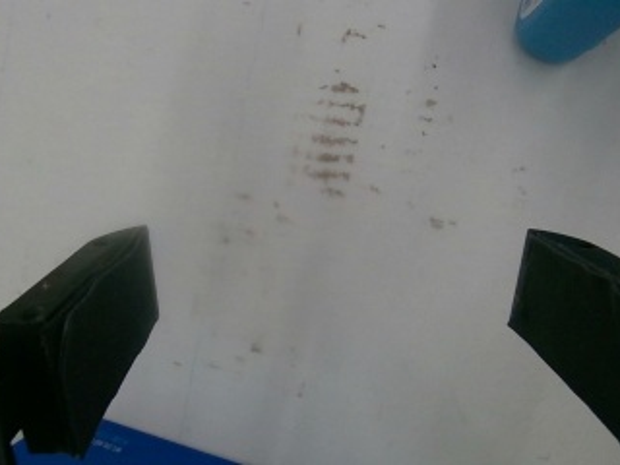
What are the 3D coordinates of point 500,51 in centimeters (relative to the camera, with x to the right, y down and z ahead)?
(11.5, -11.0, 25.7)

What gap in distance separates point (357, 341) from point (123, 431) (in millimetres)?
178

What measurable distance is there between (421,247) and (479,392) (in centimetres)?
9.9

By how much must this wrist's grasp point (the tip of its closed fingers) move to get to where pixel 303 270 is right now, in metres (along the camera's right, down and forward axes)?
(-0.010, 0.018, 0.162)

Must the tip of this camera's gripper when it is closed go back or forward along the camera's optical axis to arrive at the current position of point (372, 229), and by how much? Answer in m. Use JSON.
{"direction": "forward", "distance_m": 0.157}

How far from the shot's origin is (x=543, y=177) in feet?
0.850

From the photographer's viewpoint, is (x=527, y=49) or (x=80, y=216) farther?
(x=80, y=216)

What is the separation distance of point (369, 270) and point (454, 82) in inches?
5.02

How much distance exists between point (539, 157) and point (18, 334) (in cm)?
27.6

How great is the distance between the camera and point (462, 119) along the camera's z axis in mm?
261

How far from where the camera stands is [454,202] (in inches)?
10.41

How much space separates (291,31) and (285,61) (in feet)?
0.061

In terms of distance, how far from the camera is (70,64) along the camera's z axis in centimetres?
28.2

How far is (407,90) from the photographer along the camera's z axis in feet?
0.864

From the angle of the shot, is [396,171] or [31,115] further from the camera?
[31,115]

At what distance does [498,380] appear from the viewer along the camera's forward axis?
268 millimetres

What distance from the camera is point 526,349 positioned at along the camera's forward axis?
266 mm

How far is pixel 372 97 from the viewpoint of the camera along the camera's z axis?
0.871ft

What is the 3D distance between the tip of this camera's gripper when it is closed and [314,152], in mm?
168

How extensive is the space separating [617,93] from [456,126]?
0.092 m

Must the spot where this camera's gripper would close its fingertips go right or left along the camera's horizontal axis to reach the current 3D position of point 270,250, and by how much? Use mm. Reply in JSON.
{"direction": "left", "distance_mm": 32}

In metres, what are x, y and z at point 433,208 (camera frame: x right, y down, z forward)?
(0.077, -0.015, 0.266)

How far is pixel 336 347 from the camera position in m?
0.276

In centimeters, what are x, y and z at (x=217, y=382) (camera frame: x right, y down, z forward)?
(-6.3, 10.3, 28.5)

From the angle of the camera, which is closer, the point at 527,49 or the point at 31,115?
the point at 527,49
